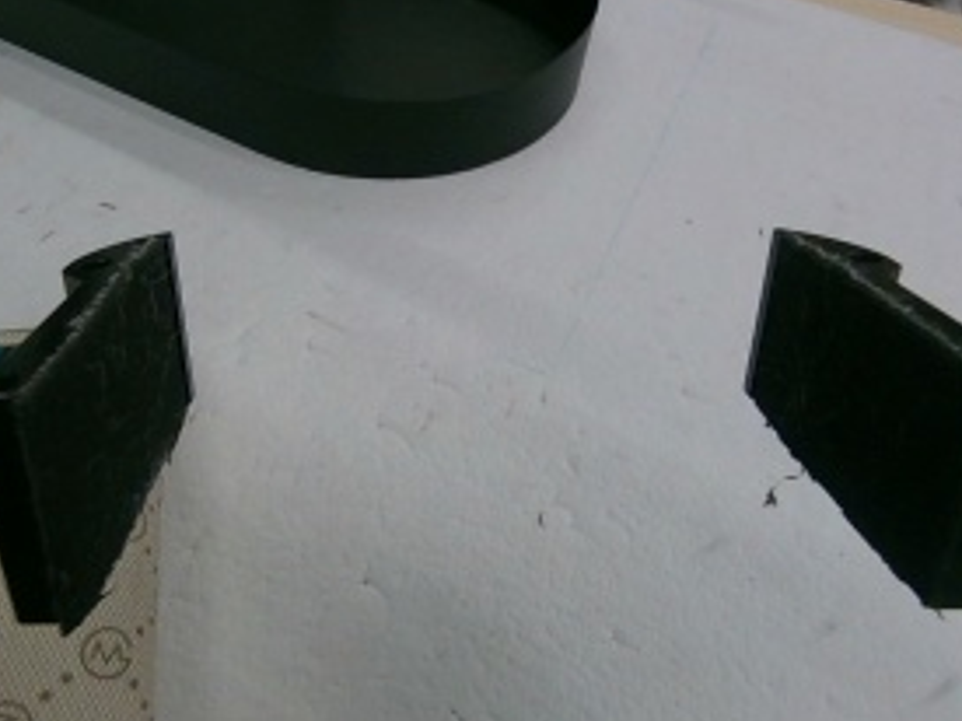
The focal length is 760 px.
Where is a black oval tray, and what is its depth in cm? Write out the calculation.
Position in the image: (355, 29)
Endpoints: (1, 36), (585, 36)
Span in pixels = 585 - 1 = 584 px
Physical span ≈ 22.0 cm
Depth = focal length × physical span / span in pixels = 760 × 22.0 / 584 = 28.6 cm
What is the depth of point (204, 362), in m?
0.197
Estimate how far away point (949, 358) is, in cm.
7.4
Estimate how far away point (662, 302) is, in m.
0.218
